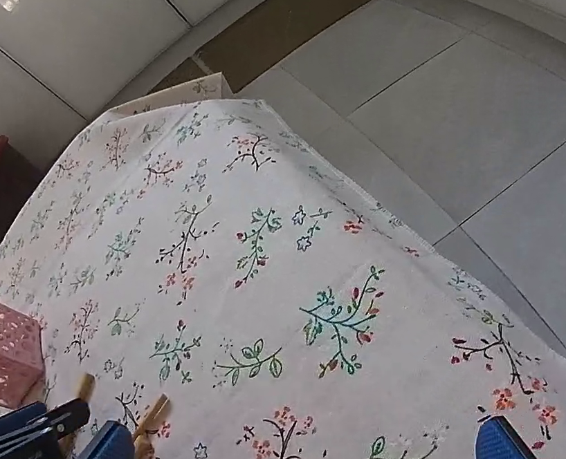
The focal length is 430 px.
[request] Find the depth of the spot at pixel (483, 193). Give it in inches. Just the number.
[reply] 19.4
[request] Please tell me the depth of the spot at pixel (436, 265) as seen from the camera. Give it in inches. Just the number.
[reply] 9.2
[request] From the camera, how far is the spot at pixel (77, 125)? Give it in inches. Just the number.
[reply] 45.8
[request] Along the viewing direction, how far away is the spot at pixel (508, 221)? Give it in inches. Just the number.
[reply] 17.9
[request] am i right that the spot at pixel (499, 280) is further from camera than the spot at pixel (68, 7)
Reply YES or NO.
[reply] NO
[request] What is the depth value of the spot at pixel (513, 222)? Give it in inches. Just the number.
[reply] 17.8
